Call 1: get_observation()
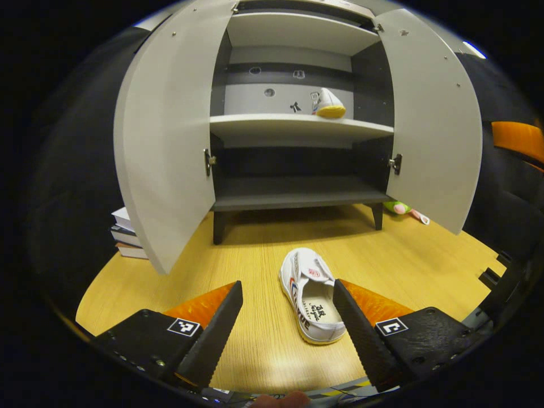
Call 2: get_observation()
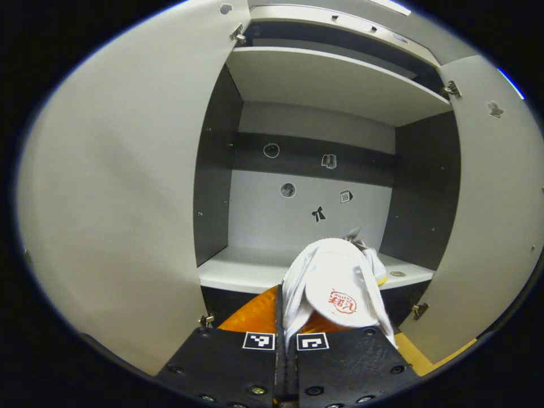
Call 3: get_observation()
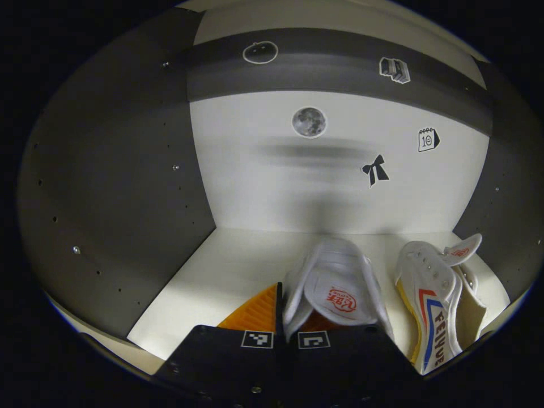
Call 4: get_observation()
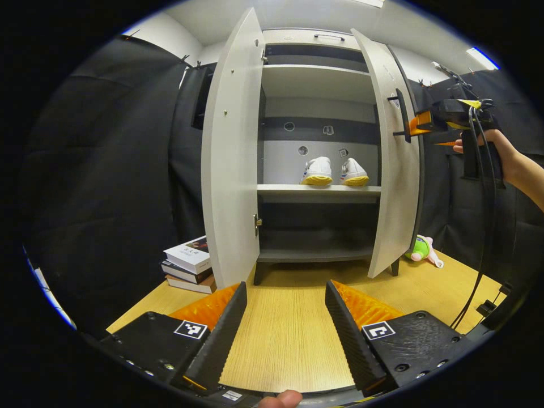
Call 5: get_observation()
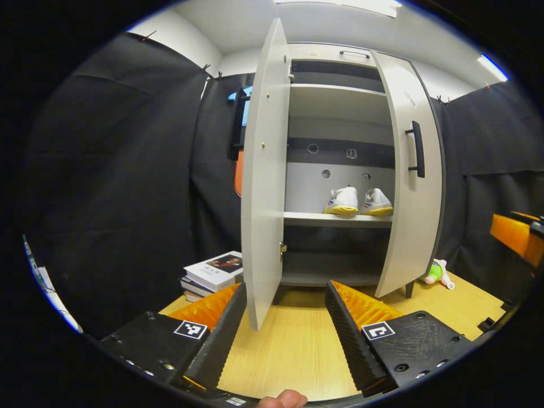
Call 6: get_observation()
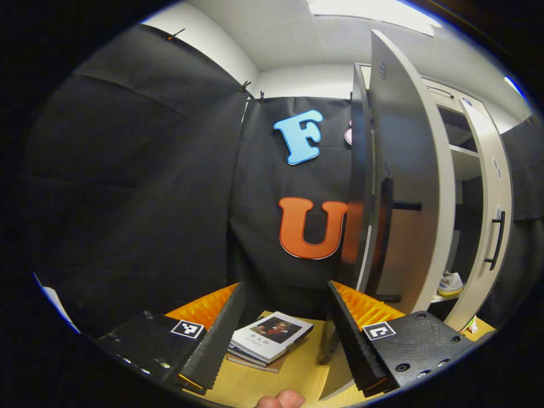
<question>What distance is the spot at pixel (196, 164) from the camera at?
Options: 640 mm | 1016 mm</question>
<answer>640 mm</answer>
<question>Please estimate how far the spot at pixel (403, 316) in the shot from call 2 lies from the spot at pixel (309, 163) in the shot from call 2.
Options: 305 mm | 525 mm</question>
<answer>525 mm</answer>
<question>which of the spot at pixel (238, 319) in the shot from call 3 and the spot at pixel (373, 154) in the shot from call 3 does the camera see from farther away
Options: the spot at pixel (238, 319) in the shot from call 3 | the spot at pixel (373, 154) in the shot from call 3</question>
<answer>the spot at pixel (373, 154) in the shot from call 3</answer>
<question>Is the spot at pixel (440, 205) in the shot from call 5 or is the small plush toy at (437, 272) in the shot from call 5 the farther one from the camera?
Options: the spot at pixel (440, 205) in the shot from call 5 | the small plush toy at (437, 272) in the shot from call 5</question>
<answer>the small plush toy at (437, 272) in the shot from call 5</answer>
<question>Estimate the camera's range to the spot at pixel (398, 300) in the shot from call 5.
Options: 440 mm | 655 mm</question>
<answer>440 mm</answer>
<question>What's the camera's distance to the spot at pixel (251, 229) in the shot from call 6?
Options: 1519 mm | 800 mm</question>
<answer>800 mm</answer>
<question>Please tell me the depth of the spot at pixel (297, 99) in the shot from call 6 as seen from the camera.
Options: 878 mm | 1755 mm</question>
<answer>878 mm</answer>
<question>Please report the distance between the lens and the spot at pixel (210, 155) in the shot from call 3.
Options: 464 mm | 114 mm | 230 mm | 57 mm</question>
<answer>230 mm</answer>
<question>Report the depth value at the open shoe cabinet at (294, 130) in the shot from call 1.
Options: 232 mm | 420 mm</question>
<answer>420 mm</answer>
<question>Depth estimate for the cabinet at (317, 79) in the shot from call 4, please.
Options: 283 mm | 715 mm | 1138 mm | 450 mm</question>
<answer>450 mm</answer>
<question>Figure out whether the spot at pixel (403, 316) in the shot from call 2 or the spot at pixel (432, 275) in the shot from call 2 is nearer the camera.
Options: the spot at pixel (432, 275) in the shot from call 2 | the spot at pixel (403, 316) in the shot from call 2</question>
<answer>the spot at pixel (432, 275) in the shot from call 2</answer>
